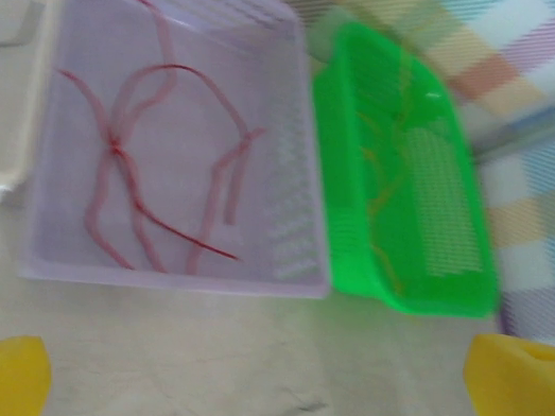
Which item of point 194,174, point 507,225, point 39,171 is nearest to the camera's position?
point 39,171

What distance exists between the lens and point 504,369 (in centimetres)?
8.4

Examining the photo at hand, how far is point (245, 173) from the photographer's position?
470 mm

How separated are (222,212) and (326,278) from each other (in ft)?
0.418

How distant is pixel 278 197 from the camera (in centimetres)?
45.3

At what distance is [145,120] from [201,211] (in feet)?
0.349

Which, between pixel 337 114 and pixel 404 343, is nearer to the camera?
pixel 337 114

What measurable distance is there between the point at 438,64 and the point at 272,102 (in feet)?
1.133

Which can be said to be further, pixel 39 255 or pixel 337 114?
pixel 337 114

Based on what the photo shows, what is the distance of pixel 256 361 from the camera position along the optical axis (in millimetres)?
408

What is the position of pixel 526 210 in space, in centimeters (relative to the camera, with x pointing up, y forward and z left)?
(-0.5, 83.4, -48.4)

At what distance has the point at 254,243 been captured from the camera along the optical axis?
0.448 metres

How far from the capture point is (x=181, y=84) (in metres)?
0.450

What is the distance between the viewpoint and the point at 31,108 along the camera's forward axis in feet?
0.860

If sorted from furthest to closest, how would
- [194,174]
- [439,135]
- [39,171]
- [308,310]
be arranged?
1. [439,135]
2. [308,310]
3. [194,174]
4. [39,171]

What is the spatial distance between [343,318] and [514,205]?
546 millimetres

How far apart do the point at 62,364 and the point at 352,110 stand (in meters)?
0.374

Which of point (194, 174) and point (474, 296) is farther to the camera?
point (474, 296)

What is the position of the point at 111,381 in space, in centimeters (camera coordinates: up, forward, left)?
(-13.5, 31.9, 12.9)

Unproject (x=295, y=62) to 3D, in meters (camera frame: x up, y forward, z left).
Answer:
(0.166, 0.473, -0.020)

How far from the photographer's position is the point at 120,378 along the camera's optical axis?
0.324 m

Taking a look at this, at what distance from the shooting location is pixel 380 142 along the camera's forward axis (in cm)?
66.6

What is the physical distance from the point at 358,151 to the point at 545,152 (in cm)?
57.8
